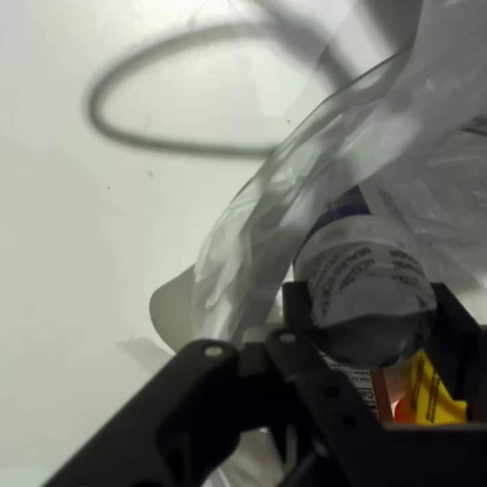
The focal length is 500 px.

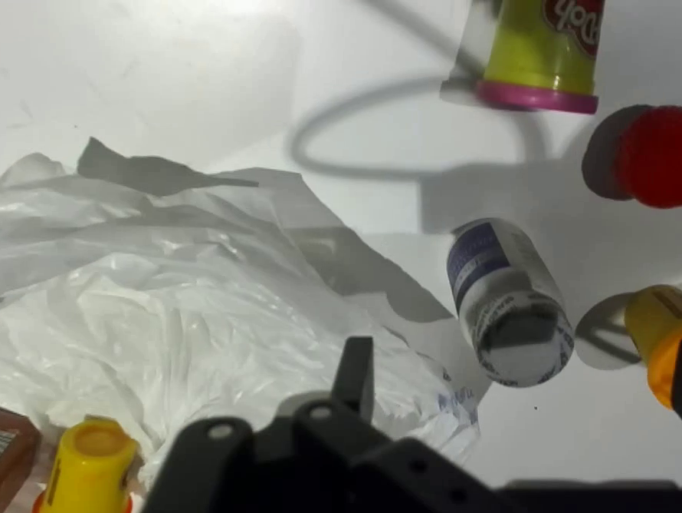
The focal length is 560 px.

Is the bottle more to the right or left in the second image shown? Right
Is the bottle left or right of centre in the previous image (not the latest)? Right
